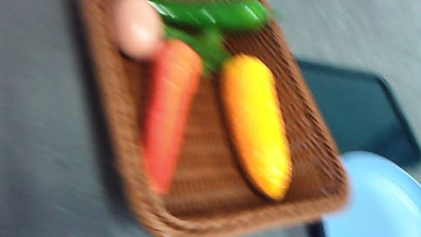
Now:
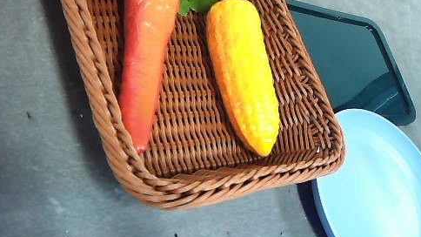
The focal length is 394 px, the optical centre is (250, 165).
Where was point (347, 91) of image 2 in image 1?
[354, 137]
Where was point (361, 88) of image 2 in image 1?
[368, 134]
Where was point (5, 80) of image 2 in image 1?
[39, 130]
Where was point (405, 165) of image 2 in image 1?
[415, 209]
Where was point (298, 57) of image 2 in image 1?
[307, 108]
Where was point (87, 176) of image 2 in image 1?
[107, 216]
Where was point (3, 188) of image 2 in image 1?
[31, 226]
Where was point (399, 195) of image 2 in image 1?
out of view
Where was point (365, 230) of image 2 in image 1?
out of view
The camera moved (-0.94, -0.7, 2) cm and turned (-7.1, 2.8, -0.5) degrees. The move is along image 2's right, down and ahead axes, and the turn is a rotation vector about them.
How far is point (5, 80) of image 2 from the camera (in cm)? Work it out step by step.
In image 1: (39, 130)
Lens distortion: small
With the camera's turn undone = (39, 130) rotated by (7.1, -2.8, 0.5) degrees = (10, 76)
Parallax in x = 10 - 5 = 5 px, too small to triangulate
Depth ≈ 26.0 cm
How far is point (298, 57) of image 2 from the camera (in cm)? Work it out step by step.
In image 1: (307, 108)
Lens distortion: small
With the camera's turn undone = (307, 108) rotated by (7.1, -2.8, 0.5) degrees = (289, 58)
Parallax in x = 289 - 298 = -9 px, too small to triangulate
Depth ≈ 34.7 cm
